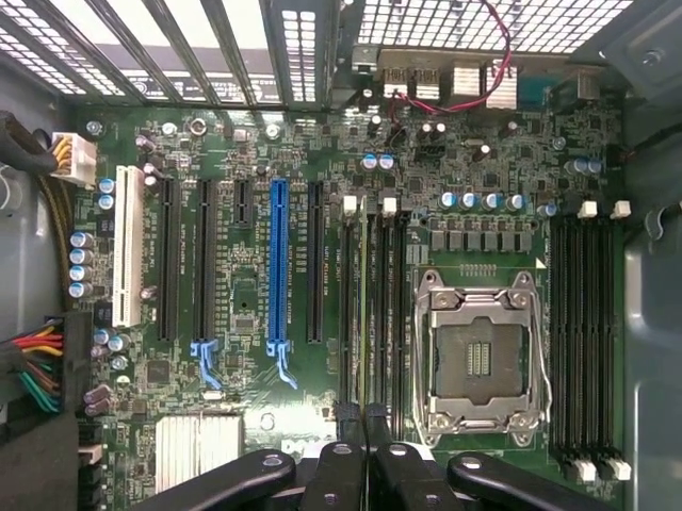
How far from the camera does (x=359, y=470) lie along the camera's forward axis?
9.7cm

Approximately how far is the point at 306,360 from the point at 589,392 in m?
0.167

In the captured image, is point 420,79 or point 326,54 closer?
point 326,54

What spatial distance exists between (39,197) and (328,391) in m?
0.187

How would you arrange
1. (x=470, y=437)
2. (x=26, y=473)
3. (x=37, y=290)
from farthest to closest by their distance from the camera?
(x=470, y=437) > (x=37, y=290) > (x=26, y=473)

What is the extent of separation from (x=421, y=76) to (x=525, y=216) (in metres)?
0.102

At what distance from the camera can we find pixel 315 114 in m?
0.244

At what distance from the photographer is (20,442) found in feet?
0.559

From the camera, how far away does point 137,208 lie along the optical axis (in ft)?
0.751

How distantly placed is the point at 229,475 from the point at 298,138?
19.2 centimetres

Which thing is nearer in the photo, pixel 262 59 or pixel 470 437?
pixel 262 59

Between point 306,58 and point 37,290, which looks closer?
point 306,58

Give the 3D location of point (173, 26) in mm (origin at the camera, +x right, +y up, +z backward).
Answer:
(-64, 91, -160)

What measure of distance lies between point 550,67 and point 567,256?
10.7 centimetres

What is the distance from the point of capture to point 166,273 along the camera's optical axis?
0.229 meters

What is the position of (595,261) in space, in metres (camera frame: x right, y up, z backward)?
(0.152, -0.001, -0.248)

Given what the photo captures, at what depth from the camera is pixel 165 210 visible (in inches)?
9.05

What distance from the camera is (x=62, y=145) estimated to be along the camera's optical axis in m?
0.209

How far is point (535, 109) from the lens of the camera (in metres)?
0.252

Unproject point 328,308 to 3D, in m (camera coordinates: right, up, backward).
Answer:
(-0.007, -0.027, -0.241)

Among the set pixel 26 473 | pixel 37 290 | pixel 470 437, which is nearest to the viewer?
pixel 26 473

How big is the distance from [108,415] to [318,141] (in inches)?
7.70

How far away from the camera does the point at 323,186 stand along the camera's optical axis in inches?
9.40
